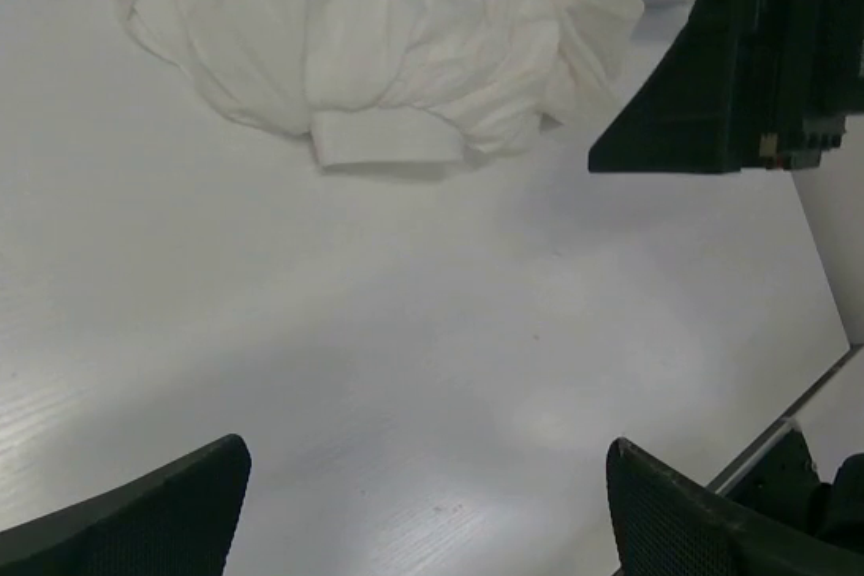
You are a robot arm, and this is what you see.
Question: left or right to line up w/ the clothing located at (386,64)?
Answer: left

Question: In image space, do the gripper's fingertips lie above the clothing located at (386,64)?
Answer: no

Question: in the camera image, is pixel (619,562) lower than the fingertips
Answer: yes

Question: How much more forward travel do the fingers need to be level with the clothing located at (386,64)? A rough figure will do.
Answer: 0.27m

